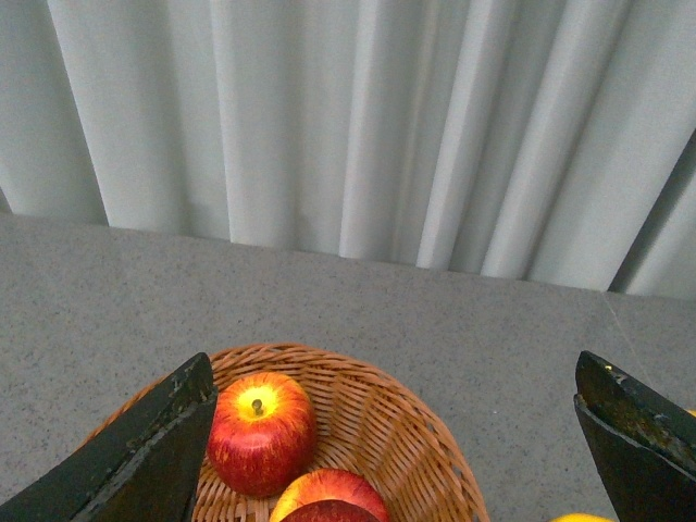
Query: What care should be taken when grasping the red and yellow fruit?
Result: Grip gently to avoid bruising.
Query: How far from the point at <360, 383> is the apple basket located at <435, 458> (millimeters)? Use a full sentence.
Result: A straight line from the apple basket located at <435, 458> to the point at <360, 383> would be 71 mm long.
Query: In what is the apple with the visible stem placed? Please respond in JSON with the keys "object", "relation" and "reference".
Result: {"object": "apple", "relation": "in", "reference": "wicker basket"}
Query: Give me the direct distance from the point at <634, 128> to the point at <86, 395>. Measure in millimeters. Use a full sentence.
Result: The straight-line distance between the point at <634, 128> and the point at <86, 395> is 565 mm.
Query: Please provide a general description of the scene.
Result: A brown wicker basket holding red and yellow fruit rests on a grey speckled surface, with pale grey curtains hanging behind it. Two dark gripper fingers extend into view from the left and right, and parts of yellow or orange objects are visible towards the lower right.
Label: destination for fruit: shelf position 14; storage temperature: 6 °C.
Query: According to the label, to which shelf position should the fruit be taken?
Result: The fruit should be taken to shelf position 14.
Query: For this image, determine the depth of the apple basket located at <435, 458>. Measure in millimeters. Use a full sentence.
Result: The apple basket located at <435, 458> is at a depth of 269 mm.
